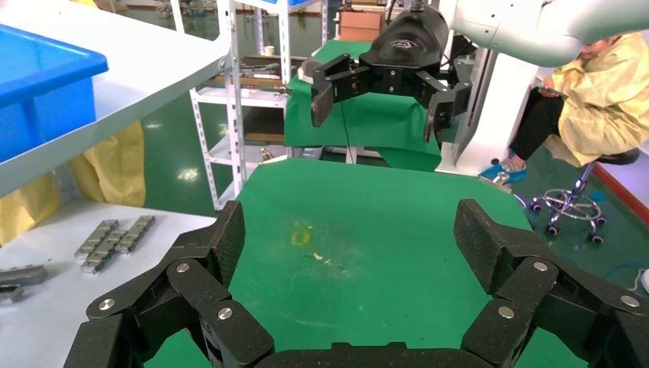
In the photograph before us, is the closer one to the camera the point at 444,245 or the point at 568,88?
the point at 444,245

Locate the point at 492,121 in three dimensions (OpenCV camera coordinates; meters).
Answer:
(0.898, -0.357, 1.780)

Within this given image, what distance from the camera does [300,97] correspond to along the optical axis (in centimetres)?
132.5

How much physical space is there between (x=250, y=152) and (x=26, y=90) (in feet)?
5.259

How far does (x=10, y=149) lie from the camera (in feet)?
0.831

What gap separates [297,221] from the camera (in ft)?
2.083

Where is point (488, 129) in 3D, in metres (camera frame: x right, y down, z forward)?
(0.892, -0.317, 1.810)

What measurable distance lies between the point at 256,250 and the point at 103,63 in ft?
1.157

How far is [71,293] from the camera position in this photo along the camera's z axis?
0.597 meters

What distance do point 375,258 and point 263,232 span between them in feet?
0.669

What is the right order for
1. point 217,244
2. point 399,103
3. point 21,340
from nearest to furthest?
point 217,244 → point 21,340 → point 399,103

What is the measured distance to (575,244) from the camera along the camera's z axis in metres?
1.924

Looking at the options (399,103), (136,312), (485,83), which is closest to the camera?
(136,312)

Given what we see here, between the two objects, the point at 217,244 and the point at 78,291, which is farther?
the point at 78,291

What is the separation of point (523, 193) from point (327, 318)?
2357mm

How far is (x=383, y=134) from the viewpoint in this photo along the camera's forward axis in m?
1.362

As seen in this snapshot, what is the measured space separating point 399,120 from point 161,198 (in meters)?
1.468

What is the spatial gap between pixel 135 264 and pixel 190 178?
5.208 feet

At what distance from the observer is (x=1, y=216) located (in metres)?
0.708

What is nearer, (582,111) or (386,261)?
(386,261)

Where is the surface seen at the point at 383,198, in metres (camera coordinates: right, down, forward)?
(0.123, 0.023, 0.711)

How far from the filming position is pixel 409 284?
0.526m

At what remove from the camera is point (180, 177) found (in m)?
2.162
